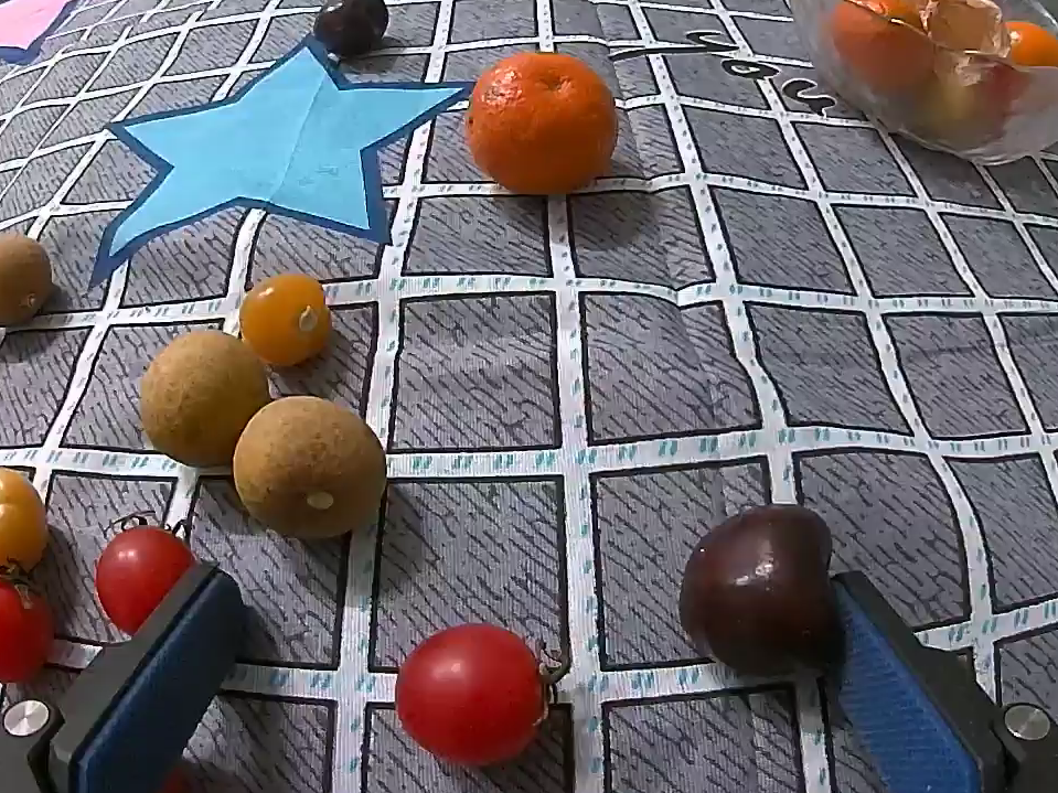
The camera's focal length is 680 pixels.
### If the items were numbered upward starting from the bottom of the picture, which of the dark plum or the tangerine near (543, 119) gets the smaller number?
the dark plum

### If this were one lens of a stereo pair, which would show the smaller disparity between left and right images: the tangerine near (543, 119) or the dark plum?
the tangerine

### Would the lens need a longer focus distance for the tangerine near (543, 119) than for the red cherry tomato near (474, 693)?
yes

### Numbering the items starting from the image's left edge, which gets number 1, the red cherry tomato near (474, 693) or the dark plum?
the red cherry tomato

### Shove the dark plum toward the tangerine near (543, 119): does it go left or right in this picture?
left

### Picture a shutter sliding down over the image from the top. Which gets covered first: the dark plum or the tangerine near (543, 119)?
the tangerine

